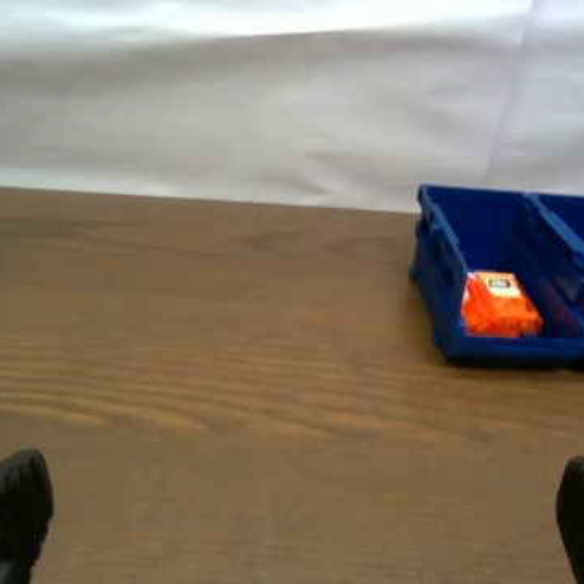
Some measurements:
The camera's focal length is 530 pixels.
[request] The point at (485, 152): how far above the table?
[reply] 80 mm
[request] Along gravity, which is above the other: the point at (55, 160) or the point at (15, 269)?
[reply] the point at (55, 160)
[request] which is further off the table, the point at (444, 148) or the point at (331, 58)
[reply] the point at (331, 58)
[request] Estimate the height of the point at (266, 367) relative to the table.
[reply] 0 mm
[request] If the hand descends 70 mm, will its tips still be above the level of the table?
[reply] yes
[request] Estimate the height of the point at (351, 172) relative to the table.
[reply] 47 mm
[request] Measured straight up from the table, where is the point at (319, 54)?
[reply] 162 mm
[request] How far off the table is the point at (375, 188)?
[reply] 31 mm
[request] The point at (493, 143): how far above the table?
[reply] 89 mm
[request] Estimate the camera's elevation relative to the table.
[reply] 242 mm
